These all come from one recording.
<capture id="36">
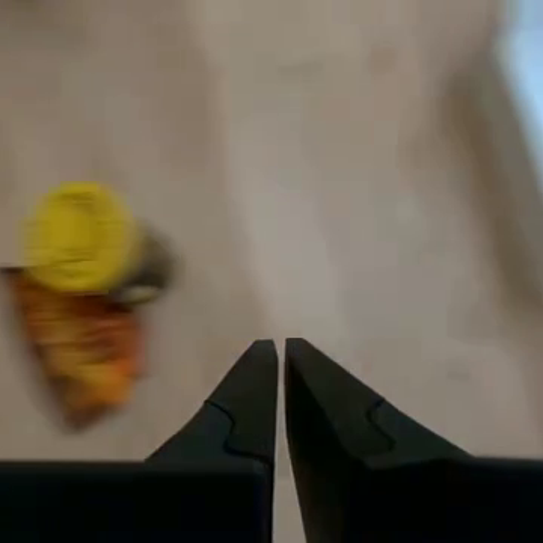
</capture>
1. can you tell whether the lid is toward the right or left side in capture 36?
left
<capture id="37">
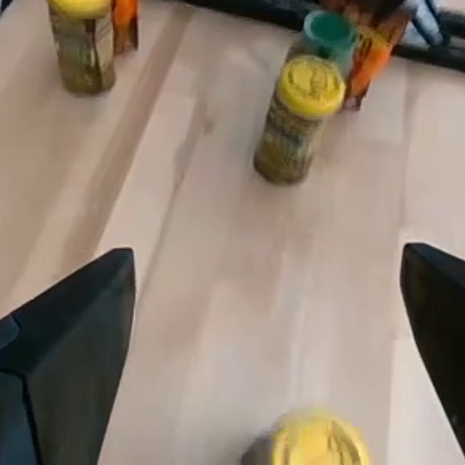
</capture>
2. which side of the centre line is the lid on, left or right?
right
